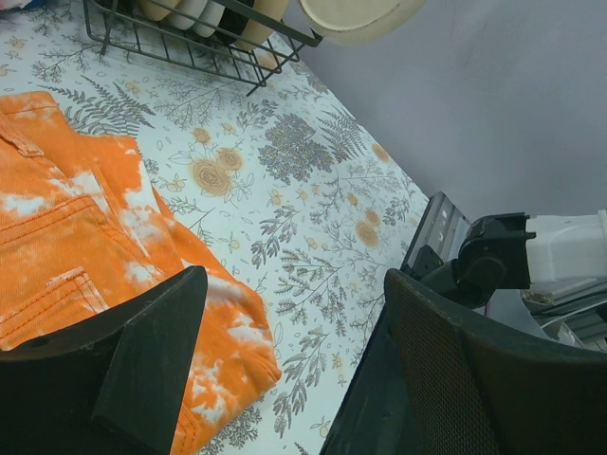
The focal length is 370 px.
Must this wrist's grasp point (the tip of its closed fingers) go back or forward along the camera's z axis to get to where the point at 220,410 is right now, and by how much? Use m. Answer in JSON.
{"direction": "forward", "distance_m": 0.082}

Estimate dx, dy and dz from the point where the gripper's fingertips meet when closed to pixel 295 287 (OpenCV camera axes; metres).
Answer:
(0.001, 0.038, 0.216)

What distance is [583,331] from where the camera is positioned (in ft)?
2.251

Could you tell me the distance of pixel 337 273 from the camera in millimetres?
414

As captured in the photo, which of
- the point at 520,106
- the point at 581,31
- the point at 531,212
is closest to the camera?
the point at 581,31

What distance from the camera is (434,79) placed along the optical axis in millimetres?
611

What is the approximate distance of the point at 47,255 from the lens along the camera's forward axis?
0.215m

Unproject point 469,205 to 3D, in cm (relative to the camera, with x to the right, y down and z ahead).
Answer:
(32.4, -4.8, 69.0)

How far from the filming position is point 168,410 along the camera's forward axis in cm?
11.0

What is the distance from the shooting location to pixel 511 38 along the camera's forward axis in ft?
1.772

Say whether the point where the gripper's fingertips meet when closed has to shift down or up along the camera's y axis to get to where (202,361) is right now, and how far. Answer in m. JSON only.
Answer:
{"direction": "down", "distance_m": 0.068}

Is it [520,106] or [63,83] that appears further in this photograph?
[520,106]

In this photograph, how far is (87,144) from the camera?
0.280 m

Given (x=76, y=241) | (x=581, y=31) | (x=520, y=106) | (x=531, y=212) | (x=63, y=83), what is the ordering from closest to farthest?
(x=76, y=241) → (x=63, y=83) → (x=581, y=31) → (x=520, y=106) → (x=531, y=212)

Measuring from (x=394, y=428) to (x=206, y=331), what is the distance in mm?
216

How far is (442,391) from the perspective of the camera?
0.088 m

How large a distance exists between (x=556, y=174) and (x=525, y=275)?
320mm

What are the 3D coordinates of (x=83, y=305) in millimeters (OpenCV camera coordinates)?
(-125, 44, 216)

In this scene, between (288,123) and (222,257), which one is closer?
(222,257)

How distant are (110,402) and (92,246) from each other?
0.183 m

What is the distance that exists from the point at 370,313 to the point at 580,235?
21.7 centimetres

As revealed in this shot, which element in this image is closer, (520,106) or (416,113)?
(520,106)

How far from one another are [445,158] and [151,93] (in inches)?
19.86

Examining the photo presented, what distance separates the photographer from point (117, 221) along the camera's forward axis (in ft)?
0.866

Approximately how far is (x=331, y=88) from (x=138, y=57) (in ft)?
1.252

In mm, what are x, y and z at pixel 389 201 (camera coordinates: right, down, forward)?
(144, -45, 573)

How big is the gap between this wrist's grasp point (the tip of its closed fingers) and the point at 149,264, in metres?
0.144
